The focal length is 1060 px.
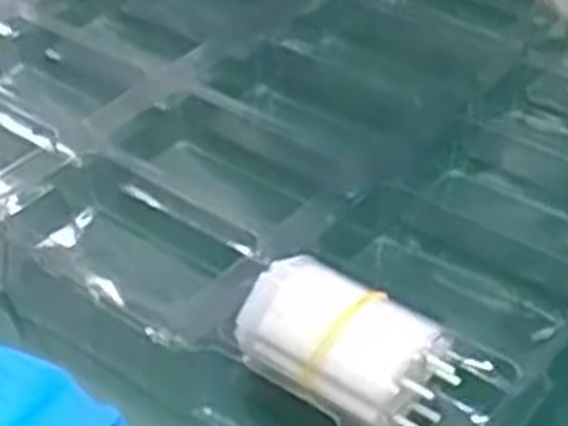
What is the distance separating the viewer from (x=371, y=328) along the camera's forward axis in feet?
1.065

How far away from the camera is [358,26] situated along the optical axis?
1.762 feet

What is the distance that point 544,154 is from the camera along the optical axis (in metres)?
0.460

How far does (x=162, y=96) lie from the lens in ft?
1.487

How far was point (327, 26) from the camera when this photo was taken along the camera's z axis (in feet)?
1.735

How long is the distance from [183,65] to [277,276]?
161 millimetres

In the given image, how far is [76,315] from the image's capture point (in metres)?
0.369

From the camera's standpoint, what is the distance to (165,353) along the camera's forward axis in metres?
0.353

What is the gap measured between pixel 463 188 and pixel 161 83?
0.134 m

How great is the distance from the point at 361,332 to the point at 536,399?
0.064 m

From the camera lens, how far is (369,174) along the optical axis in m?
0.413

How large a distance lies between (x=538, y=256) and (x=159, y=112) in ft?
0.544

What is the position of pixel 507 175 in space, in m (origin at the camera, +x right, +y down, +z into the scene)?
(0.092, -0.015, 0.448)

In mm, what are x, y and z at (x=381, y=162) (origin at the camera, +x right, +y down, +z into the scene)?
(38, -19, 418)

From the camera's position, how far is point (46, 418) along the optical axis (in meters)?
0.240

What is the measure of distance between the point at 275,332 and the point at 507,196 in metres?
0.152

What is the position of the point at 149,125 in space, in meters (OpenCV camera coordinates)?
(-0.057, -0.037, 0.446)
